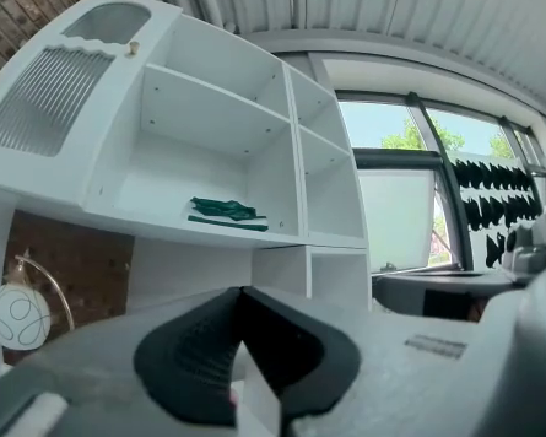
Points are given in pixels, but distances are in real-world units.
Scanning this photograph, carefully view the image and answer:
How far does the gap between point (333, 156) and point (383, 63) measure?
123.6 centimetres

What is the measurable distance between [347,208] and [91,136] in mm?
678

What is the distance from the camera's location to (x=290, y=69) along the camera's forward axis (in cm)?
55.1

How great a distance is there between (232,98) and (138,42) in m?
0.238

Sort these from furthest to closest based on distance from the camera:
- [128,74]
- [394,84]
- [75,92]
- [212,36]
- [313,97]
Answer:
1. [394,84]
2. [313,97]
3. [212,36]
4. [128,74]
5. [75,92]

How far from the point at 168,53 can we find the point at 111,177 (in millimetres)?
506

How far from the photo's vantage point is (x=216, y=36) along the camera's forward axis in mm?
403

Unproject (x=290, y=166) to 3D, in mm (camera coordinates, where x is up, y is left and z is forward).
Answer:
(126, -44, 447)

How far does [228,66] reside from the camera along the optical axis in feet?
1.698

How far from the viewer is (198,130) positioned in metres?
0.458

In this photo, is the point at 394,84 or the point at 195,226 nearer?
the point at 195,226

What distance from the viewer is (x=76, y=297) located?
43.3 centimetres

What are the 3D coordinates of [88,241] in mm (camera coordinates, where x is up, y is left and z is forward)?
(-114, 686, 499)

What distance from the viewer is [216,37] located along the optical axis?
407mm

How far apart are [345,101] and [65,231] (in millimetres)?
1947

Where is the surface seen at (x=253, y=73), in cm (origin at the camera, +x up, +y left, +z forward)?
(53.1, 5.1, 55.6)

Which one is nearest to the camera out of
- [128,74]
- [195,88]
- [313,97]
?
[128,74]

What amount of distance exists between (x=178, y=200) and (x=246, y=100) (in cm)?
32.2

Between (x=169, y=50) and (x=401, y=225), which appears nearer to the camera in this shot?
(x=169, y=50)

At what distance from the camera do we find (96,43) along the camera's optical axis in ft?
0.515

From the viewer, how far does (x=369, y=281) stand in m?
0.540

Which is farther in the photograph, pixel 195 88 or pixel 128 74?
pixel 195 88

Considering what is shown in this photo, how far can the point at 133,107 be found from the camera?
0.870 ft
